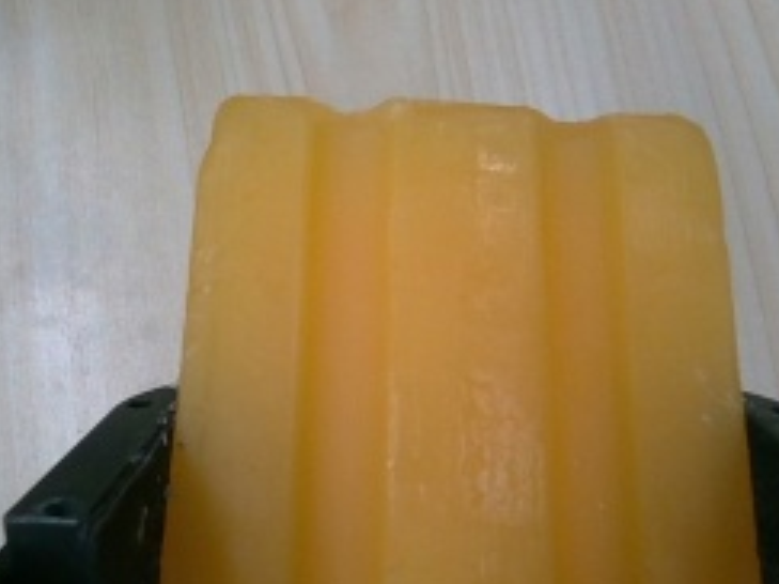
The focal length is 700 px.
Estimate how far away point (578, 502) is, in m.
0.079
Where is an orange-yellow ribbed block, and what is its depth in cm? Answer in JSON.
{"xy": [463, 566], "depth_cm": 7.6}
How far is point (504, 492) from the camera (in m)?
0.078
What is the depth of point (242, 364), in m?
0.081
